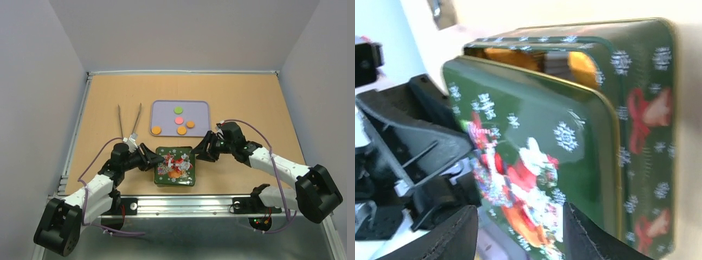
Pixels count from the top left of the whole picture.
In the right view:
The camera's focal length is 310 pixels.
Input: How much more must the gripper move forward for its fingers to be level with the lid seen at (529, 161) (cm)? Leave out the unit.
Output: 4.6
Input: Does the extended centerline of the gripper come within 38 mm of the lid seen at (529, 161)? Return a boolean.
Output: true
